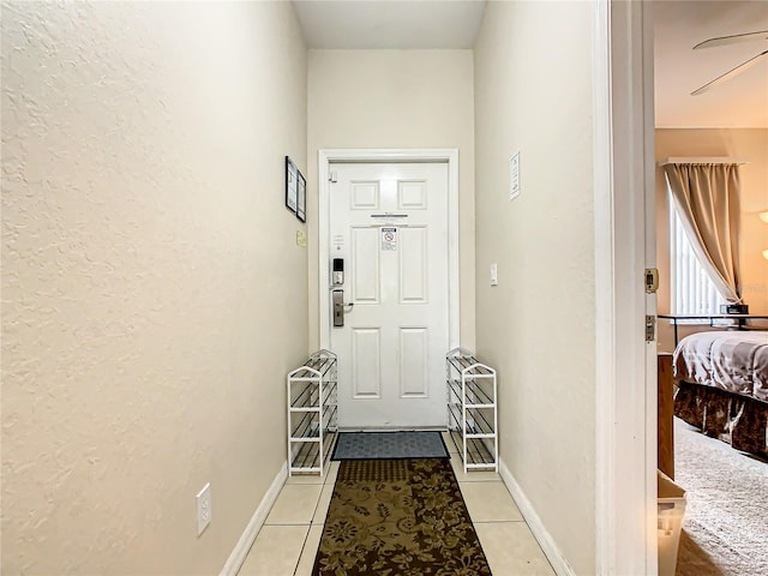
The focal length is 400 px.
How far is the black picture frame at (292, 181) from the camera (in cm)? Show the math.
Edges: (291, 158), (291, 211)
True span ≈ 30.9 cm
Span in the image = 211 − 158 = 53 px
Distance = focal length × true span / span in the image = 400 × 30.9 / 53 = 233.2 cm
